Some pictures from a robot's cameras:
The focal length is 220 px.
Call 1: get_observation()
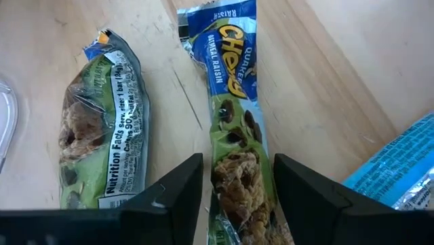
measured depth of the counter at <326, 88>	11.1 cm.
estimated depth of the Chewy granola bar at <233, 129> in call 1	8.4 cm.
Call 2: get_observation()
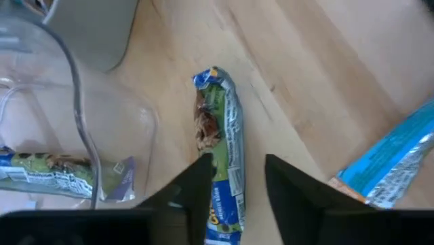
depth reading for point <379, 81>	16.9 cm.
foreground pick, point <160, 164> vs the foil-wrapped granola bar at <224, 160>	The foil-wrapped granola bar at <224, 160>.
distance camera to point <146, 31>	19.0 cm.
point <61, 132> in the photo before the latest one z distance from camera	9.4 cm.
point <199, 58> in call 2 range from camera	18.4 cm.
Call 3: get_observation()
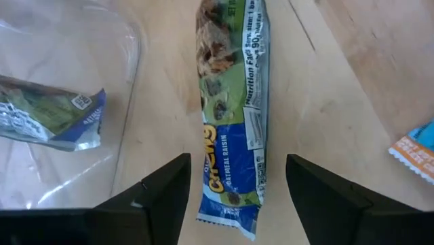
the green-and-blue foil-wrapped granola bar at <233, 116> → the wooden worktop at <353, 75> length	6.7 cm.
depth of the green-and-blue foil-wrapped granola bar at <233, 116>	9.6 cm.
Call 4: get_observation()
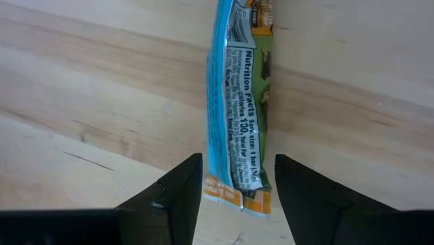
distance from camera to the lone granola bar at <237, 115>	9.9 cm.
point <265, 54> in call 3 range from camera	10.7 cm.
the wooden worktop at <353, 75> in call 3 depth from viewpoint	11.0 cm.
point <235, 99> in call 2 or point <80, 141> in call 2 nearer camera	Point <235, 99> in call 2.
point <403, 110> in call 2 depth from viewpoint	16.6 cm.
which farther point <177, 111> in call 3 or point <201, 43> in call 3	Point <177, 111> in call 3.
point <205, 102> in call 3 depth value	10.0 cm.
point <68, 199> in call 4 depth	14.9 cm.
